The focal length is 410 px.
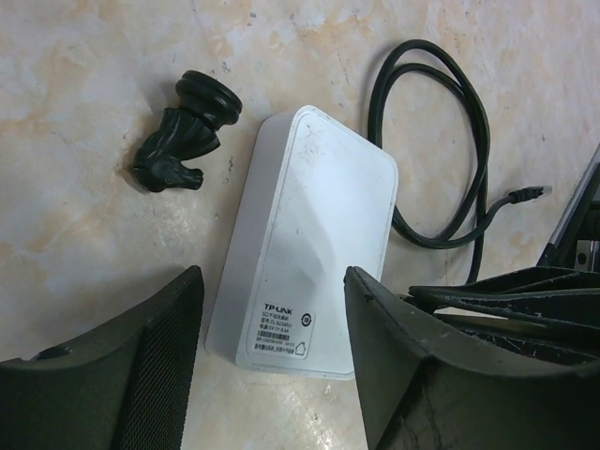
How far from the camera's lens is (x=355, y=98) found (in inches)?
8.30

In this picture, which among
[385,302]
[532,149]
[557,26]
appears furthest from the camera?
[557,26]

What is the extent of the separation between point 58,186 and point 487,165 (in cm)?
27.3

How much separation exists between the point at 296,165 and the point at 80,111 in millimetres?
76

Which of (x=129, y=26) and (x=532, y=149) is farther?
(x=532, y=149)

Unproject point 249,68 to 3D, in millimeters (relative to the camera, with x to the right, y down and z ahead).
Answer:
(-21, -65, 167)

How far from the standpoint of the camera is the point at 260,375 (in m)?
0.171

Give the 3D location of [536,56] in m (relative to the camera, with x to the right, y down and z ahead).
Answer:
(0.209, -0.149, 0.369)

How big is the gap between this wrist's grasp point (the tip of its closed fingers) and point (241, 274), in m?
0.012

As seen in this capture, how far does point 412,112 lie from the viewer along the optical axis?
9.61 inches

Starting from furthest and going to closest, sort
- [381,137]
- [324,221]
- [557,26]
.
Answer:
1. [557,26]
2. [381,137]
3. [324,221]

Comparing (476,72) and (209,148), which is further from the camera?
(476,72)

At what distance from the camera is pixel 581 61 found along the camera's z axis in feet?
1.472

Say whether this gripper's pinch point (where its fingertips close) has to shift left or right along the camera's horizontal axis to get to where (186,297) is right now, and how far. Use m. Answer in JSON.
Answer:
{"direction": "left", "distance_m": 0.023}

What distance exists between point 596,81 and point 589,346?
17.51 inches

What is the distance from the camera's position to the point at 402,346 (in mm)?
83

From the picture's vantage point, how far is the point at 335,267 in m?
0.168

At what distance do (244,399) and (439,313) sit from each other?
10.3cm

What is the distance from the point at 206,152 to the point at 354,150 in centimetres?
6.6

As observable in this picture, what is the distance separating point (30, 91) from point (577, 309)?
0.702 feet

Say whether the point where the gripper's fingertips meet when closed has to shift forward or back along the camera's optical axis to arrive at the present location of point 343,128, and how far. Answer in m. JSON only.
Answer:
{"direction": "forward", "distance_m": 0.022}

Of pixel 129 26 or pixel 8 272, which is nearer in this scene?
pixel 8 272

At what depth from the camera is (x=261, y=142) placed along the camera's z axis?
165mm

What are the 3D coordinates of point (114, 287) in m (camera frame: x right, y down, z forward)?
(-0.062, 0.021, 0.131)

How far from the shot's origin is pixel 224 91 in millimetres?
132

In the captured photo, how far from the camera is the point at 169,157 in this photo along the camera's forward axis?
133 millimetres

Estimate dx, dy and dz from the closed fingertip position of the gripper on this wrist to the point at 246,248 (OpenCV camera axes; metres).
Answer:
(-0.011, -0.010, 0.002)
